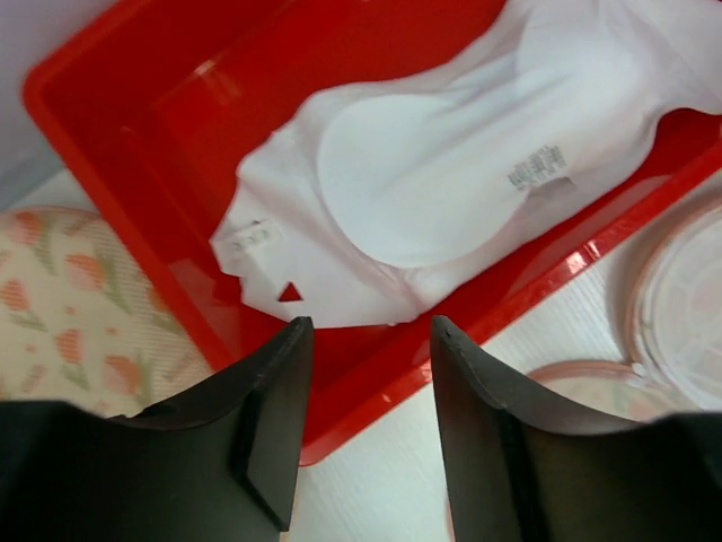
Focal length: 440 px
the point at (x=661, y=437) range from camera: 3.5 cm.
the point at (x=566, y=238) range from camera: 28.0 cm.
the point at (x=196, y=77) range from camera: 33.4 cm.
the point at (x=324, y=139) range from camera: 28.7 cm.
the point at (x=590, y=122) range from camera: 29.3 cm.
